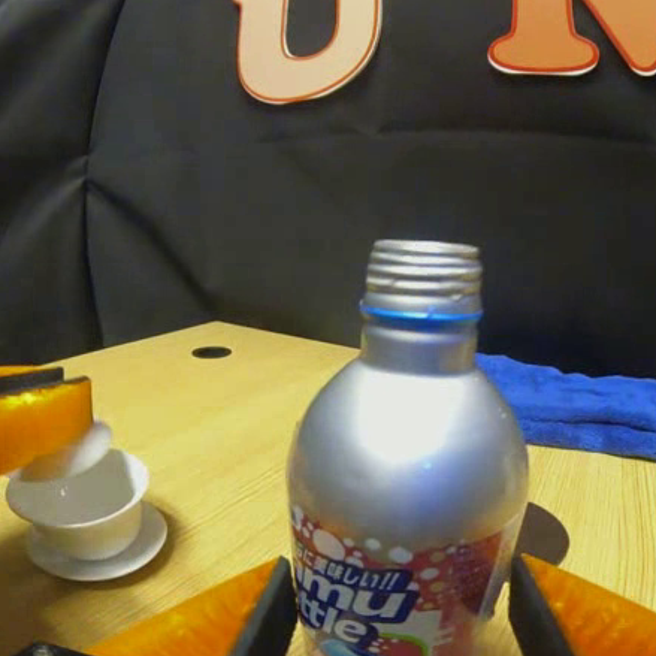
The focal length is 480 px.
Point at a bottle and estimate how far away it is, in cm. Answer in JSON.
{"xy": [408, 463], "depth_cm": 9.7}
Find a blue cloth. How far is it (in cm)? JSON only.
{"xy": [620, 416], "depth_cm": 40.1}
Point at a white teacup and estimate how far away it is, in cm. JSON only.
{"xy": [69, 531], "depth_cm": 19.0}
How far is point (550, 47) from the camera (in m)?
0.364
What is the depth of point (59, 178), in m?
0.652
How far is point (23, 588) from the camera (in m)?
0.184
